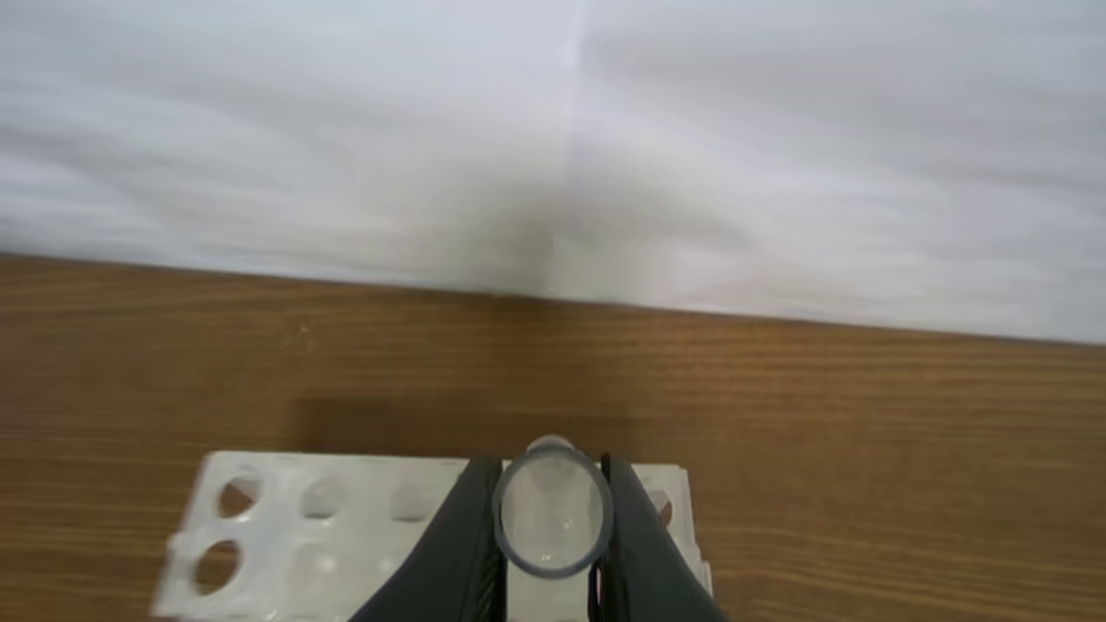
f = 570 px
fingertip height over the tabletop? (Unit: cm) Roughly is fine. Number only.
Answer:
20
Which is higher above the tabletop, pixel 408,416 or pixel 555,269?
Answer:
pixel 555,269
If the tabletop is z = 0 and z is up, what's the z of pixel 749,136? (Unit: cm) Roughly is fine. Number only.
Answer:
14
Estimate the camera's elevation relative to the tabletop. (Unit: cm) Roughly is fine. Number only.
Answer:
30
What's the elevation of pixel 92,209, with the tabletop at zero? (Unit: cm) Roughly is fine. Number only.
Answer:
5
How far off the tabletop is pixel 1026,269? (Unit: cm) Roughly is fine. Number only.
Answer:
7
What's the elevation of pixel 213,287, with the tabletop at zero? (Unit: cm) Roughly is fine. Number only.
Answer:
0
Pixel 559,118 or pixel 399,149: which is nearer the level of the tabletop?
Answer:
pixel 399,149
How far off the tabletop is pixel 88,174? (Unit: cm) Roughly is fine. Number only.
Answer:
7
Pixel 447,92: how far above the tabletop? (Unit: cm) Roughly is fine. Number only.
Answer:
14
